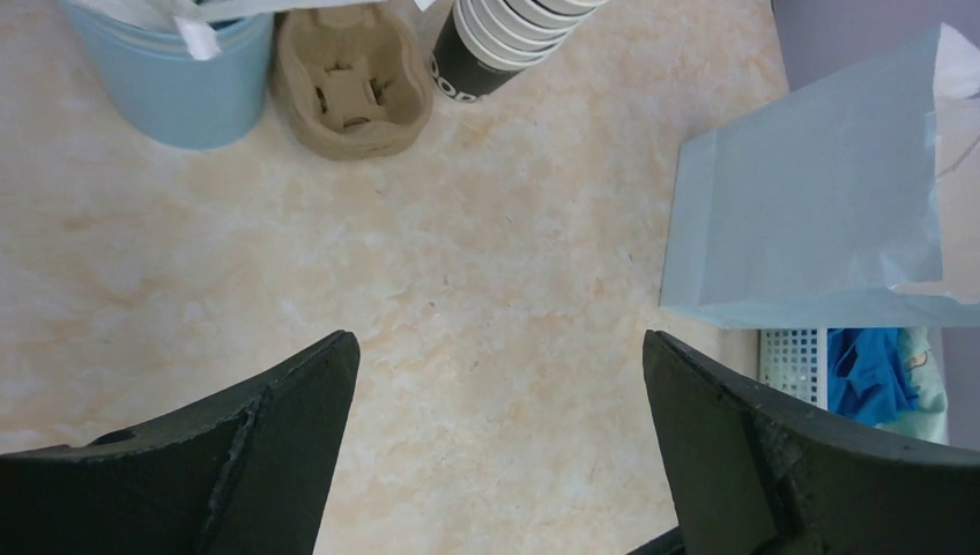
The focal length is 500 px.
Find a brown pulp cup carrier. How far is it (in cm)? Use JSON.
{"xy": [351, 75], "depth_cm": 40.2}
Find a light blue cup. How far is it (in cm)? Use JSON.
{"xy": [192, 101], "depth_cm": 30.5}
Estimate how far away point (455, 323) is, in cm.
45.8
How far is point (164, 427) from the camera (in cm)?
7.8
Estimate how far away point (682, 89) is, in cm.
63.5
